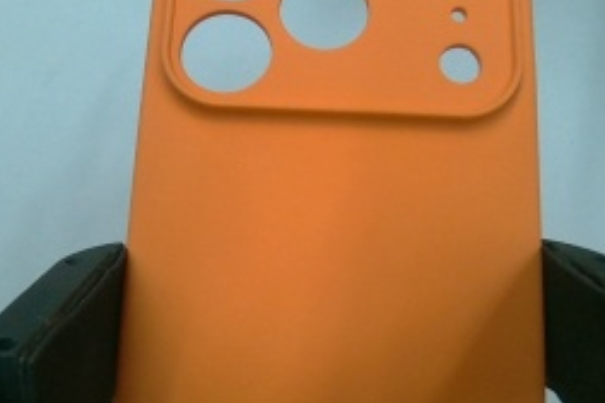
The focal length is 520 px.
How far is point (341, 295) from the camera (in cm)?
8.1
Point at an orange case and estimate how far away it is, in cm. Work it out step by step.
Position in the image: (329, 399)
Edge pixels: (128, 241), (538, 241)
Apparent size = 538 - 128 = 410 px
True size ~ 6.6 cm
Distance from the camera = focal length * true size / apparent size = 520 * 6.6 / 410 = 8.4 cm
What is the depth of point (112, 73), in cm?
24.0
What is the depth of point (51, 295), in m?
0.073
